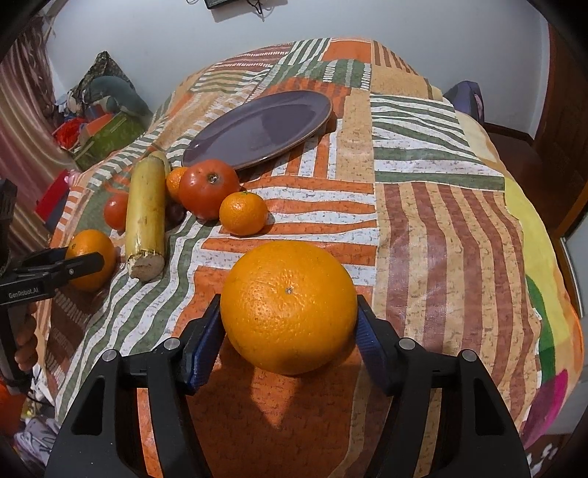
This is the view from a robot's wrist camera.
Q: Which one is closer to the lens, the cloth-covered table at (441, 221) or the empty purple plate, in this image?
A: the cloth-covered table
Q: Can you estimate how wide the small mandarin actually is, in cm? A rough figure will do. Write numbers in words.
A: three centimetres
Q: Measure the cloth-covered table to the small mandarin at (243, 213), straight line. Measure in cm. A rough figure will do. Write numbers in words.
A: thirteen centimetres
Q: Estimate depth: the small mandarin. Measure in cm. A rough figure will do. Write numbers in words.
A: fifteen centimetres
